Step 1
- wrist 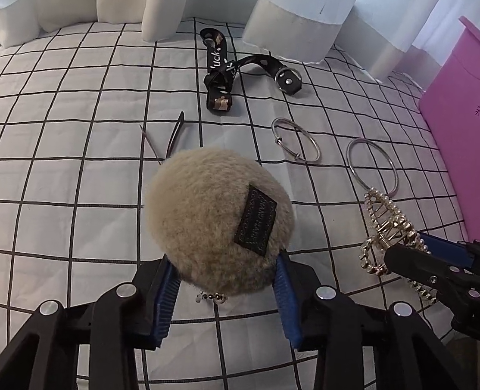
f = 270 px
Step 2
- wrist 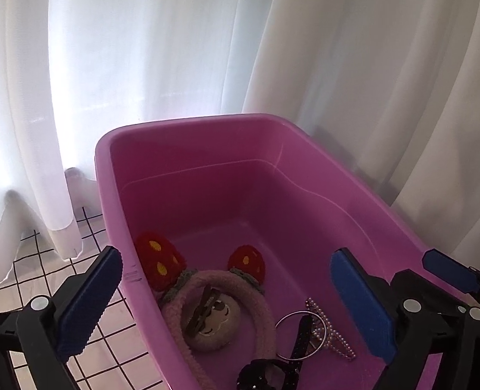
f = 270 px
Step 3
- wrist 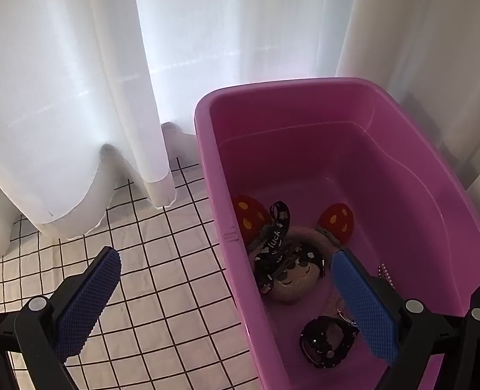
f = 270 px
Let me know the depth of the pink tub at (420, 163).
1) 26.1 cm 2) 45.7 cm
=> 1
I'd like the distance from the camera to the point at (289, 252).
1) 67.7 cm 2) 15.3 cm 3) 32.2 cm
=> 3
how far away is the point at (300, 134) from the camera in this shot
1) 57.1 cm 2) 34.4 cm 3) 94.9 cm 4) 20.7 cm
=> 2
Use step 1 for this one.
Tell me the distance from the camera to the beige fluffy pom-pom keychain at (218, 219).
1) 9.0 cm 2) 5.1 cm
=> 1
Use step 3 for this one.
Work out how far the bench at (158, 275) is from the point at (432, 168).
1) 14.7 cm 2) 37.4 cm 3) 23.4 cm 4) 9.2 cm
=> 2
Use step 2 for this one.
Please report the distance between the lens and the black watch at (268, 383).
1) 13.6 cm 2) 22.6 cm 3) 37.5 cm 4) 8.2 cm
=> 2
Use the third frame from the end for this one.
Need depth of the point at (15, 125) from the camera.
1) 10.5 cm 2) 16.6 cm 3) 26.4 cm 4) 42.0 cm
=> 2
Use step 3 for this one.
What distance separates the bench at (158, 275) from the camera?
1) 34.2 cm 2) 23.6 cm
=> 1
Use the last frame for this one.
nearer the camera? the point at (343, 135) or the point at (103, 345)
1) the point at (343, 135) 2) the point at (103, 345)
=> 2
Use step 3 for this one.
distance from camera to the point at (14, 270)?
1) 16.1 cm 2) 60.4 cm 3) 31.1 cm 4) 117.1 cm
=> 3
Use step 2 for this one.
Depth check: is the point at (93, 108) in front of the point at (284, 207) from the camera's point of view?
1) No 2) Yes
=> 2
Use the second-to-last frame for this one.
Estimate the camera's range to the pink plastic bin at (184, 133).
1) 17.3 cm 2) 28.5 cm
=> 2
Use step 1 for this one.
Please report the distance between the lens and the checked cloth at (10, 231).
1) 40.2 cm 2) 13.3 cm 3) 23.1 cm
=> 2
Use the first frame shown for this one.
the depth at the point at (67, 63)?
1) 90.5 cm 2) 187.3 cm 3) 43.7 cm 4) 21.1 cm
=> 4
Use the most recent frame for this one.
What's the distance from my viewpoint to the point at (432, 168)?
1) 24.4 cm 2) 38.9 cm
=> 1
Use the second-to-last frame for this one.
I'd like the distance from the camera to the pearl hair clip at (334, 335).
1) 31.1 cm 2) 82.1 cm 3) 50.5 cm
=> 1
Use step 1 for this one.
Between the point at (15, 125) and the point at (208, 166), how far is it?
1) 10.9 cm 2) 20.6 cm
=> 2
